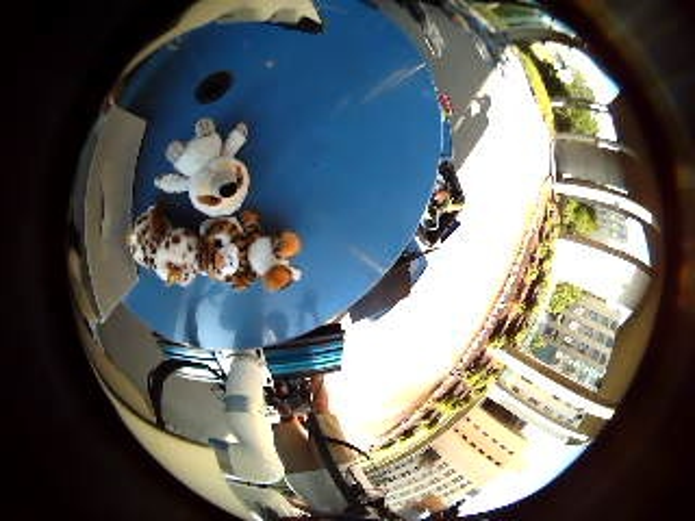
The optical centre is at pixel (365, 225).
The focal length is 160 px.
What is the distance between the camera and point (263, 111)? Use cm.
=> 19.9 centimetres
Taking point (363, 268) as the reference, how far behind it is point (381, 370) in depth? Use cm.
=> 152.2 centimetres
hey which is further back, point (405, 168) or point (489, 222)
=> Point (489, 222)
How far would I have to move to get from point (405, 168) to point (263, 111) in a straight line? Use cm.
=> 30.2 centimetres
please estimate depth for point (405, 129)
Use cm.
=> 31.8 centimetres
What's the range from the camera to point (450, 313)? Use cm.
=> 226.4 centimetres
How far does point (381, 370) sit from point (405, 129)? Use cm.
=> 256.8 centimetres
